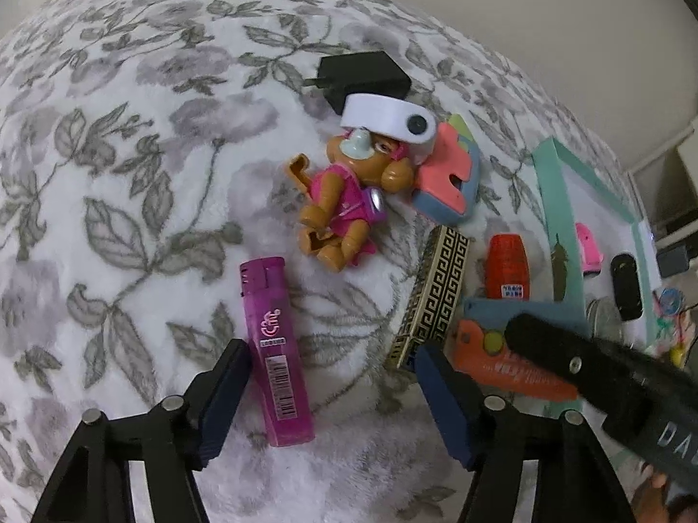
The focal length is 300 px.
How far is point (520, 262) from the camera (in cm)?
15.1
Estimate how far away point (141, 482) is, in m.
0.09
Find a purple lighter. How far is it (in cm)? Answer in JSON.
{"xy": [275, 357], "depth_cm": 11.4}
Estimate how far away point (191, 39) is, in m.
0.17
